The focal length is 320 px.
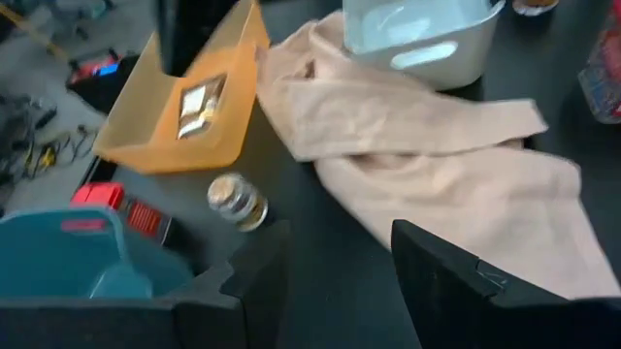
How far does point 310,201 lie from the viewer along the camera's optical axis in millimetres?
328

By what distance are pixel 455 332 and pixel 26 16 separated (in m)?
4.890

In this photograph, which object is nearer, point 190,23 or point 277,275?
point 277,275

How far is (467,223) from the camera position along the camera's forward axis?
0.818 feet

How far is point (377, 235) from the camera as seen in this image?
0.273 metres

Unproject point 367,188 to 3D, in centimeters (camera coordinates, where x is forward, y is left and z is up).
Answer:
(28.0, -4.8, -1.0)

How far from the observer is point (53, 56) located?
126.82 inches

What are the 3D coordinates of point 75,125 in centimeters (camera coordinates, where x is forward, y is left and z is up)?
(240.8, 184.4, 40.2)

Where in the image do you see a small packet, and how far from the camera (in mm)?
(201,101), 458 mm

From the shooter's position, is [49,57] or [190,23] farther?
[49,57]

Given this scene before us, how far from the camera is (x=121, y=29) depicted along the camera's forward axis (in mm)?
2992

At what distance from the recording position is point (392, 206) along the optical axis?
10.48 inches

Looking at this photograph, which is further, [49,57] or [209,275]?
[49,57]

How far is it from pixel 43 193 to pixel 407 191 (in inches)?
103.52

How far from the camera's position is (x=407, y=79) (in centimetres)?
30.8

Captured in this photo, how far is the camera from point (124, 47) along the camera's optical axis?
9.127 ft

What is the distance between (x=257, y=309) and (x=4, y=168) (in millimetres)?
3372

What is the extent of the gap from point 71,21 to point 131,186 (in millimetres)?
3854
